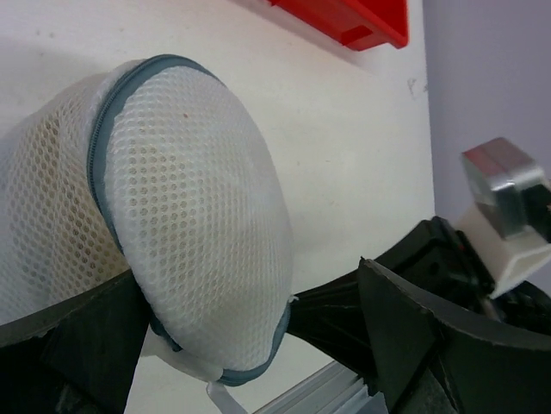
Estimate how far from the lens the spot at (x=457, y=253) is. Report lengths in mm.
In camera coordinates, the spot at (x=457, y=253) has a depth of 189mm.
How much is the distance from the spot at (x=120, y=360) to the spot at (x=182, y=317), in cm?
From the spot at (x=120, y=360) to the spot at (x=182, y=317) it is 2.5cm.
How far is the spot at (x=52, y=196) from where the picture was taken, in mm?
The range from the camera to the spot at (x=52, y=196) is 125mm.
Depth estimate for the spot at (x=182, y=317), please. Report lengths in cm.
Seen from the camera, the spot at (x=182, y=317) lies at a depth of 12.8cm.
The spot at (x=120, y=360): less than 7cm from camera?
No
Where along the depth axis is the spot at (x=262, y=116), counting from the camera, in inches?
The spot at (x=262, y=116) appears at a camera distance of 14.8in.
